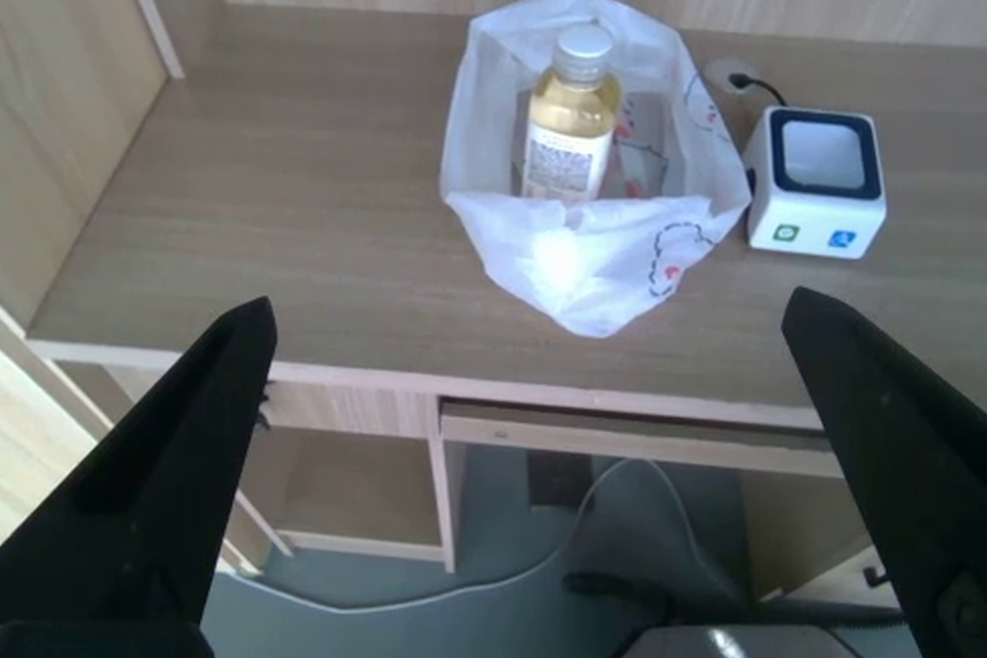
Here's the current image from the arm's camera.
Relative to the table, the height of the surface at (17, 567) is 35.9 centimetres.
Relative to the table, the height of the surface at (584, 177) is 8.7 centimetres.
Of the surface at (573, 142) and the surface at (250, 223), the surface at (573, 142) is higher.
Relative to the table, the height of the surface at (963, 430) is 35.4 centimetres.
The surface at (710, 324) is 0.0 centimetres above the table.
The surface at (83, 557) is 35.7 centimetres above the table.
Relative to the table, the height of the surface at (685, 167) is 3.8 centimetres.
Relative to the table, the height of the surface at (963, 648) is 34.5 centimetres.
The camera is 43.5 centimetres above the table.
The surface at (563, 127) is 12.9 centimetres above the table.
